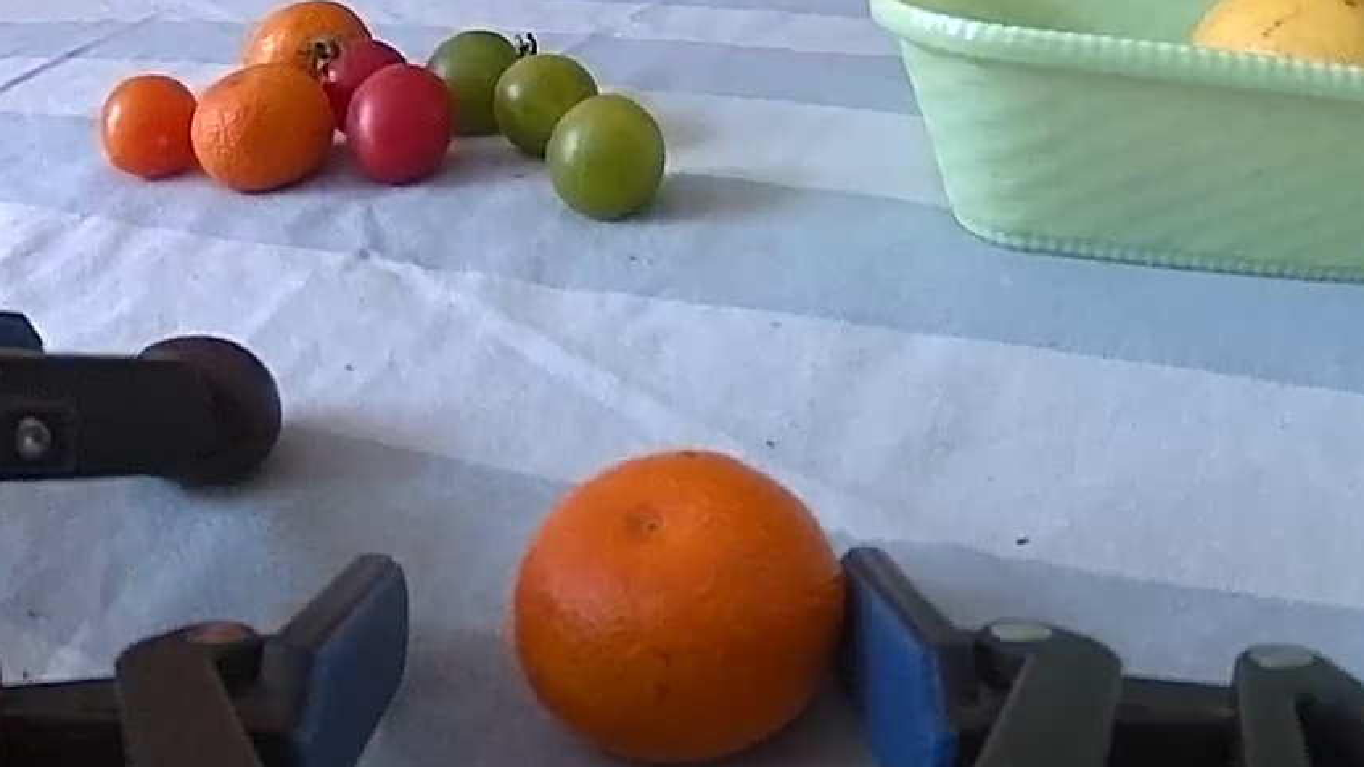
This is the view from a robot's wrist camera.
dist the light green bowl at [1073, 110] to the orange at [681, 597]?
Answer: ~0.145 metres
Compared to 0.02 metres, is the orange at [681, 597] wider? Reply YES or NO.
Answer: YES
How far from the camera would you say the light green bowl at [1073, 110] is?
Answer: Estimated at 0.226 metres.
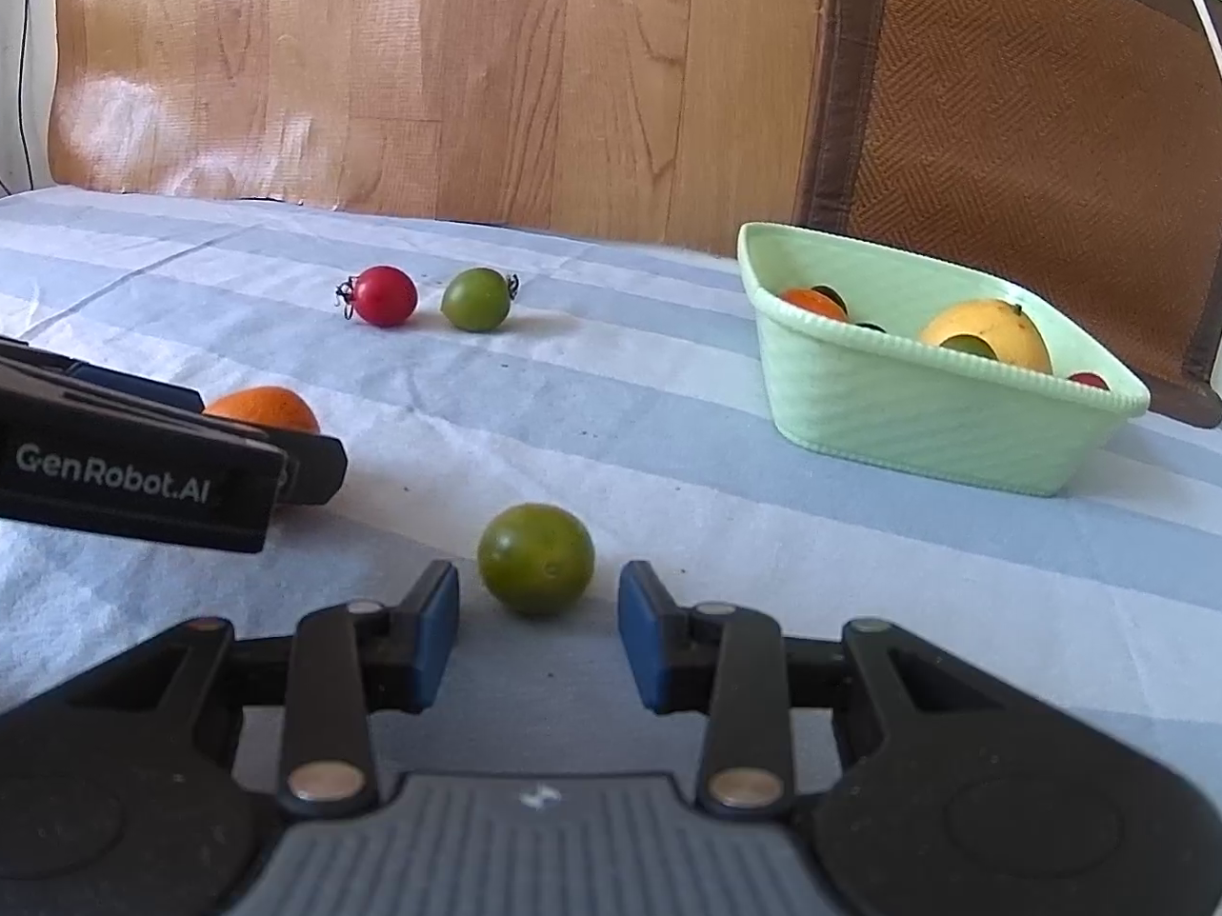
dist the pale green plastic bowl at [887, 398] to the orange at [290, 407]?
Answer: ~0.190 metres
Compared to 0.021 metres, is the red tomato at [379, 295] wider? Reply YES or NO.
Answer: YES
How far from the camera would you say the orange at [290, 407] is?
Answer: Estimated at 0.193 metres.
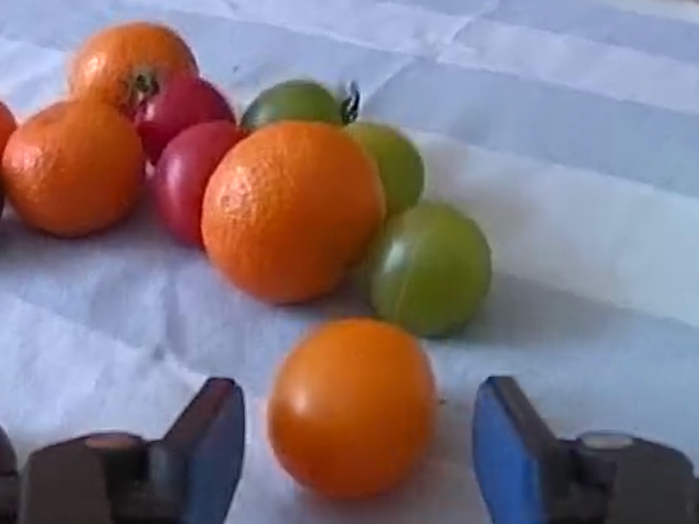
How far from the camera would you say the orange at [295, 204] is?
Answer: Estimated at 0.202 metres.
